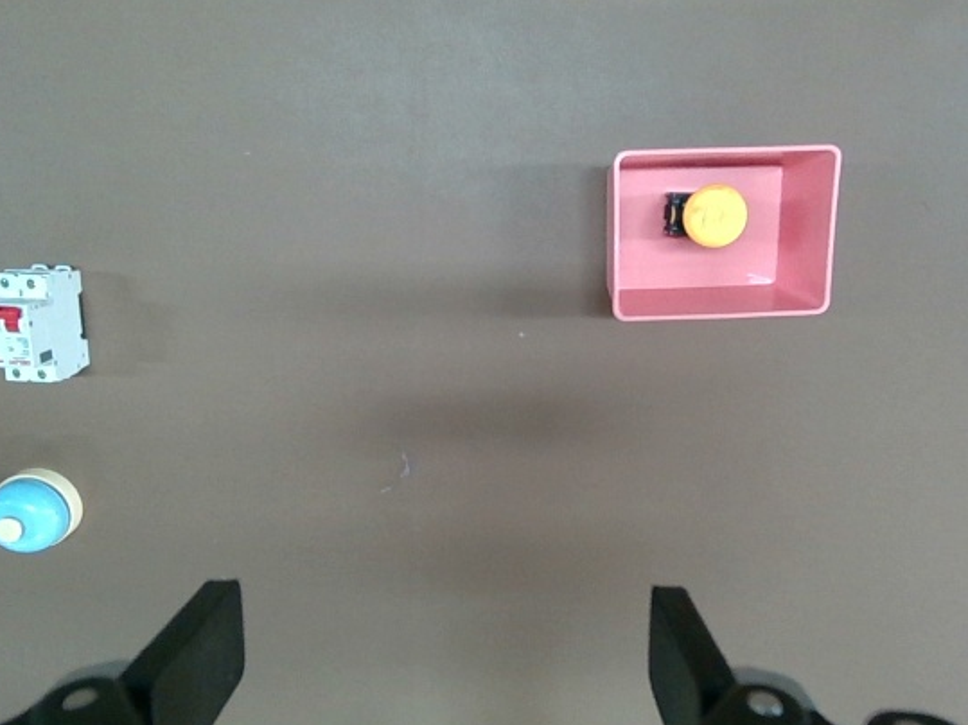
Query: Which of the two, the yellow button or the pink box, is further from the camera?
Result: pink box
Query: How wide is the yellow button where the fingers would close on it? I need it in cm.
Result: 3.8
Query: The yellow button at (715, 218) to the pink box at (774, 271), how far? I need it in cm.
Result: 11.3
